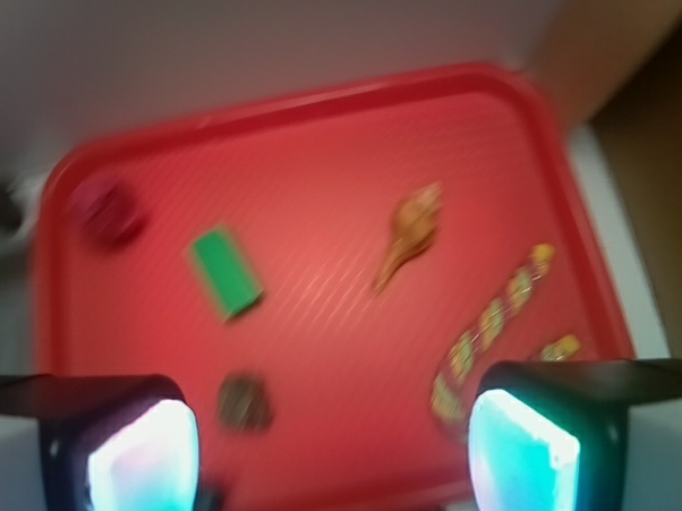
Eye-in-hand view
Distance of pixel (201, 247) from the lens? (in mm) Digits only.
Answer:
265
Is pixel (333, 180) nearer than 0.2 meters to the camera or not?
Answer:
Nope
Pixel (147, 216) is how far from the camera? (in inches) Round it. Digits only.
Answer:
11
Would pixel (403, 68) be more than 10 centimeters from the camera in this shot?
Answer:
Yep
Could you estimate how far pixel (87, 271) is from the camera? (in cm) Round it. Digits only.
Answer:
27
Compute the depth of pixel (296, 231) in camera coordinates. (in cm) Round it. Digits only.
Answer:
28
